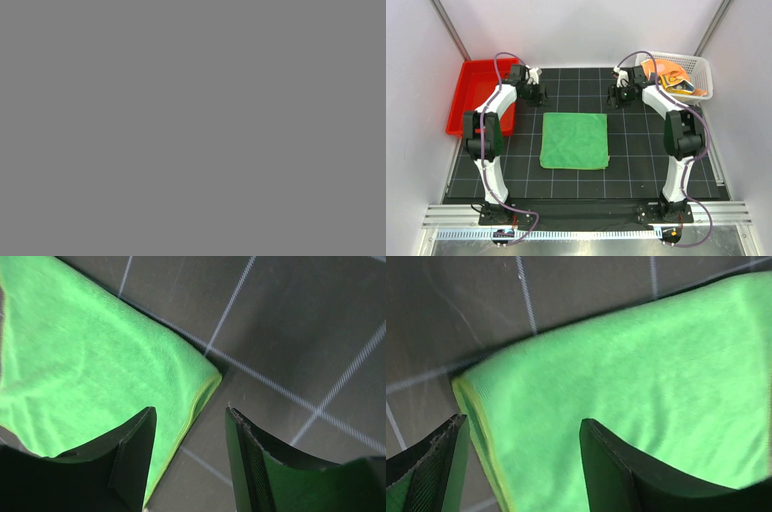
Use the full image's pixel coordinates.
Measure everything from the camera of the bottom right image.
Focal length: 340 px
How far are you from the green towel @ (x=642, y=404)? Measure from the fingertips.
157 millimetres.
